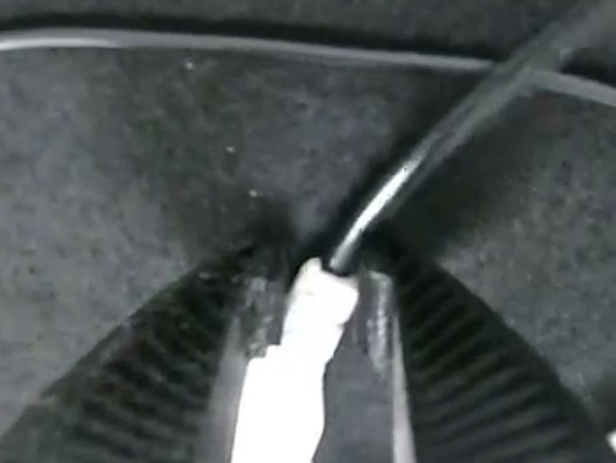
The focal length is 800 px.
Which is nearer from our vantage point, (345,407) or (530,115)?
(530,115)

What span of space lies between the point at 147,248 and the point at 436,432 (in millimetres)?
44

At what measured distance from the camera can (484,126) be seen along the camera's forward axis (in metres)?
0.098

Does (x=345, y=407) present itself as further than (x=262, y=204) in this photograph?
Yes

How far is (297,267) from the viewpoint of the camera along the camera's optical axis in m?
0.113

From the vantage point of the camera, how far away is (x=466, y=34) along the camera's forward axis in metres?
0.090

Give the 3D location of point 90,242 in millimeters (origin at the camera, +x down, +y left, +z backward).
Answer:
(1, 28, -108)

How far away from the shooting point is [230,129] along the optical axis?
3.84 inches

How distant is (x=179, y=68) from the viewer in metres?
0.093

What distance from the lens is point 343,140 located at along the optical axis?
0.326 feet

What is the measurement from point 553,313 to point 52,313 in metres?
0.072

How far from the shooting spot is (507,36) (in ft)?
0.297

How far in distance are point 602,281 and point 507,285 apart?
0.045 feet

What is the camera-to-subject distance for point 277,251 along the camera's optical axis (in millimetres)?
111

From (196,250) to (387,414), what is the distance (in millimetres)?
45

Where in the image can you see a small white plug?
(290, 373)

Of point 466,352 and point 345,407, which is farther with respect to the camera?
point 345,407

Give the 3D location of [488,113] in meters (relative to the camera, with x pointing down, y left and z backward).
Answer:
(-0.014, -0.022, -0.096)
